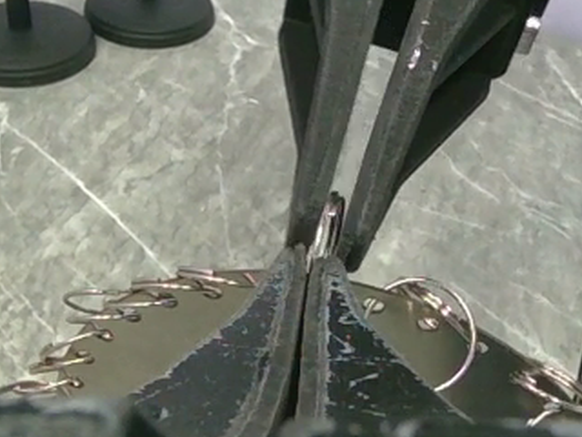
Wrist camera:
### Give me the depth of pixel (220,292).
Roughly 458 mm from the viewpoint.

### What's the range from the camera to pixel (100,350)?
430 mm.

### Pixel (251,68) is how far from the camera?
Its depth is about 646 mm.

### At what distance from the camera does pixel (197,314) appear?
Looks like 450 mm.

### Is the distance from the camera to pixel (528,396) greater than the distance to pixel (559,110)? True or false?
false

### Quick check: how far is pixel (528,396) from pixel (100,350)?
Roughly 231 mm.

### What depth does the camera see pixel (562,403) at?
I'd estimate 411 mm.

